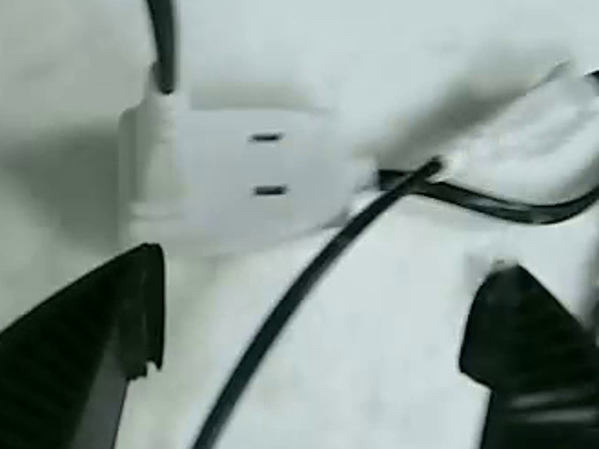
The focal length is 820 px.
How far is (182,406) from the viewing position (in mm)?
185

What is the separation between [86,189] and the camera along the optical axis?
195 mm

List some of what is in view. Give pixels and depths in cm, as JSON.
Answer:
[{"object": "small white outlet socket block", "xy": [243, 171], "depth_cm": 17.1}]

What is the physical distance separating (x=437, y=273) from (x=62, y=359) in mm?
117

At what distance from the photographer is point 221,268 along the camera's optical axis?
194 mm

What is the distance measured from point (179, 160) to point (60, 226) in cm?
4.2

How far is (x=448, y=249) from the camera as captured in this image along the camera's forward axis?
0.204 metres

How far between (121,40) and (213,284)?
6.8 cm

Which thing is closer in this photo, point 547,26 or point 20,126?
point 20,126

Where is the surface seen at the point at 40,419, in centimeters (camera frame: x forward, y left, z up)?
(9.3, 2.9, -2.2)

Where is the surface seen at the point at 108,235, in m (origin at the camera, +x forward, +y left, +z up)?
(0.193, 0.045, -0.003)

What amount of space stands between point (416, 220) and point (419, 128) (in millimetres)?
25

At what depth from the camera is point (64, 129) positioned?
19.7cm

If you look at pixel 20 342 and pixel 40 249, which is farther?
pixel 40 249

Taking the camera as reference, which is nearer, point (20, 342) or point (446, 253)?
point (20, 342)

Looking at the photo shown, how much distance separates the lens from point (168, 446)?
0.601 ft

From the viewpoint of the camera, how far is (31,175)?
0.193 metres

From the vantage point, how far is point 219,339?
18.9 cm
